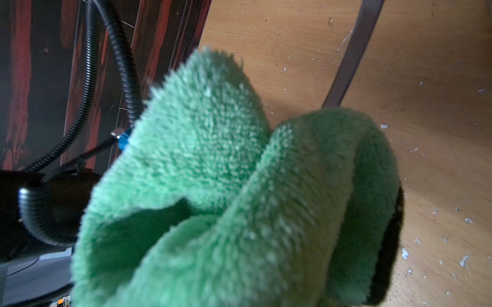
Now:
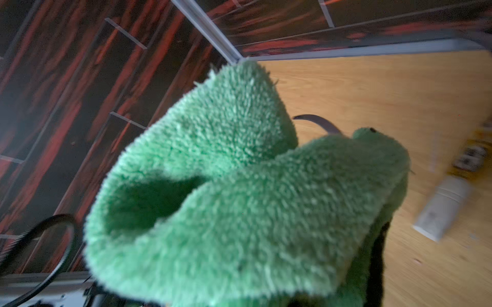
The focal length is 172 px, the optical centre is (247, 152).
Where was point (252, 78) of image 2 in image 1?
moved
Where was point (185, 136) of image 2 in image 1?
moved
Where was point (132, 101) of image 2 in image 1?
out of view
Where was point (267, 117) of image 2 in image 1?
moved
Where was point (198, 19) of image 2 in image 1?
out of view
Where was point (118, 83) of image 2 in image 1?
out of view
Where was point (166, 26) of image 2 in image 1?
out of view
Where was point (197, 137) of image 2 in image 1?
moved
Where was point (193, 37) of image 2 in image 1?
out of view
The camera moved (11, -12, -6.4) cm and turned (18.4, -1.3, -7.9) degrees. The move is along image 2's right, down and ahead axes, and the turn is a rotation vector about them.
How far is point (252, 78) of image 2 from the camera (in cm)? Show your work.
In image 1: it moved, so can't triangulate
Depth by eye ≈ 5.2 cm
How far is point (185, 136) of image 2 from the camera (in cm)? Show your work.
In image 1: it moved, so can't triangulate
Depth by eye ≈ 5.2 cm
